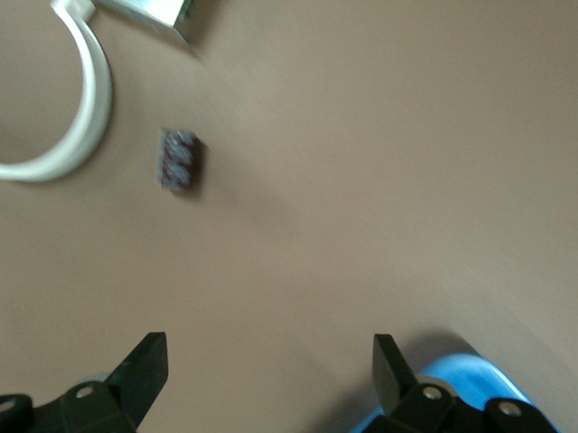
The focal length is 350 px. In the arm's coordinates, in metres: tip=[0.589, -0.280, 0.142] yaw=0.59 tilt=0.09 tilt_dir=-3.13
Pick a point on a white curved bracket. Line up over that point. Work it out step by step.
White curved bracket: pixel (79, 142)
Going straight down, the gripper lands at: (292, 283)
Gap right in the image ≈ -0.186 m
Gap up in the image ≈ 0.128 m
Image right, in the arm's axes = (cos(yaw), sin(yaw)) = (cos(0.59), sin(0.59)) = (0.831, 0.556)
Image up, in the arm's axes = (-sin(yaw), cos(yaw)) = (-0.556, 0.831)
Move = gap right * image right + gap up * image up = -0.186 * (0.831, 0.556) + 0.128 * (-0.556, 0.831) = (-0.226, 0.003) m
Goal = tip + move = (0.589, -0.280) + (-0.226, 0.003) = (0.363, -0.277) m
Distance to move = sqrt((-0.226)^2 + 0.003^2) = 0.226 m
Lined up before moving (within 0.02 m)? 0.226 >= 0.02, so no
